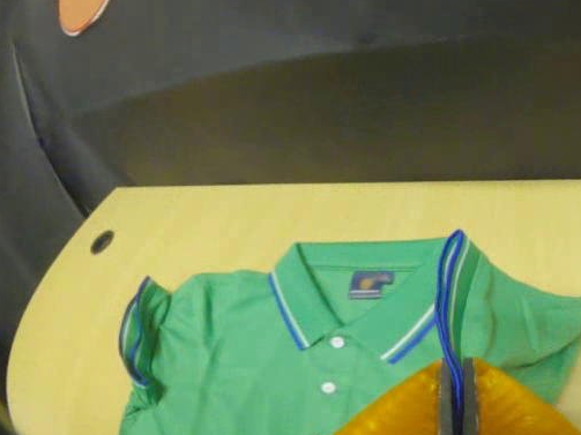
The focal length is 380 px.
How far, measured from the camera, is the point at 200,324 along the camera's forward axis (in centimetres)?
32.9

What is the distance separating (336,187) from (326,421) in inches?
11.12

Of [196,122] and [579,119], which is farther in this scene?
[196,122]

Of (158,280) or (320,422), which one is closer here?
(320,422)

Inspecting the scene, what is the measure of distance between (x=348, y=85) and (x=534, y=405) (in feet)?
0.970

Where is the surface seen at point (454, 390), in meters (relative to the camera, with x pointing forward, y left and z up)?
(0.105, -0.049, -0.068)

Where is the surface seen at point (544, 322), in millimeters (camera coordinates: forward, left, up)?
(179, -148, -78)

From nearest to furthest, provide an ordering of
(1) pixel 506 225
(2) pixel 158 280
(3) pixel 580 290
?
(3) pixel 580 290 → (1) pixel 506 225 → (2) pixel 158 280

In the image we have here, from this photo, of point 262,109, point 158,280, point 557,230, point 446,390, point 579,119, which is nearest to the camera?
point 446,390

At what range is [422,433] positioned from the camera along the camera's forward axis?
3.20 inches

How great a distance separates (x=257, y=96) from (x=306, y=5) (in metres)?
0.118

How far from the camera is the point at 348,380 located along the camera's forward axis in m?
0.237

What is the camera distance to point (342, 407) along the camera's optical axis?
22.1 centimetres

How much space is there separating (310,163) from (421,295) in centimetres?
21.7

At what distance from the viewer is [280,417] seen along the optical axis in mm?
226

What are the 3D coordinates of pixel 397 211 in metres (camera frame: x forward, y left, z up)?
(0.350, -0.105, 0.006)

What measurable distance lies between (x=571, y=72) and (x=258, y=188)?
0.382 m

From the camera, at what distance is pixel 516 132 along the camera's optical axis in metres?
0.264

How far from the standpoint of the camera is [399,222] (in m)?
0.337

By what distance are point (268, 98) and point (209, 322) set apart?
24.2cm

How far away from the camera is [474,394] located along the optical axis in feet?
0.317

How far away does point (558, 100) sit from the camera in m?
0.219

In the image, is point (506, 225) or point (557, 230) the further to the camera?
point (506, 225)
